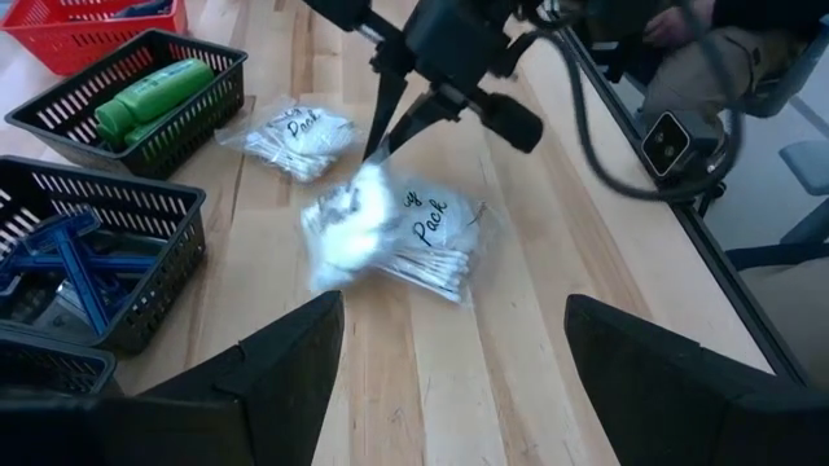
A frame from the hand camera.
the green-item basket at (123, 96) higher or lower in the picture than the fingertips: higher
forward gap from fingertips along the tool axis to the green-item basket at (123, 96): 25.6cm
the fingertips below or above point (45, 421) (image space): above
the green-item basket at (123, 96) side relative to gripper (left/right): left
